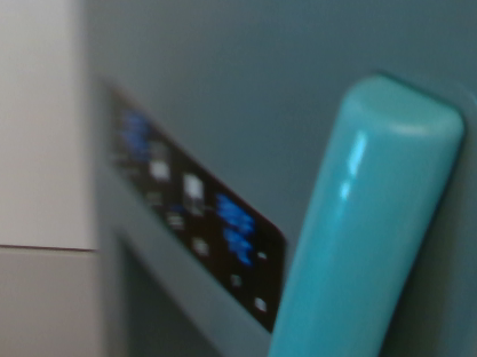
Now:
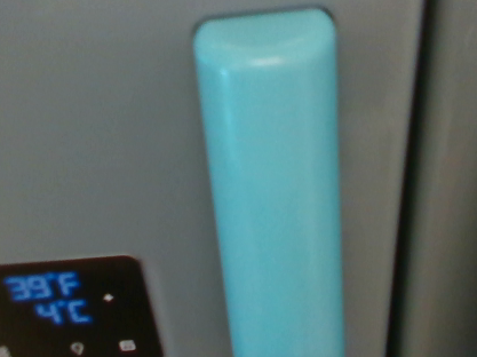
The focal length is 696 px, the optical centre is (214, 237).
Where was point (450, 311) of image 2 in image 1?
out of view
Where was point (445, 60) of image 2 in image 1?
out of view
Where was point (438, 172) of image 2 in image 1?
out of view
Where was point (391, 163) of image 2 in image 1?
out of view
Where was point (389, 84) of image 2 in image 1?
out of view
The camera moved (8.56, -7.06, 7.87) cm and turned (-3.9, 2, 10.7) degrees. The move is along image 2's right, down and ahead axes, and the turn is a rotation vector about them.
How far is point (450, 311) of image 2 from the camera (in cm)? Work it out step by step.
In image 1: out of view, so can't triangulate
Depth ≈ 14.3 cm
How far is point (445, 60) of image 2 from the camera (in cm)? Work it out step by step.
In image 1: out of view, so can't triangulate
Depth ≈ 11.6 cm
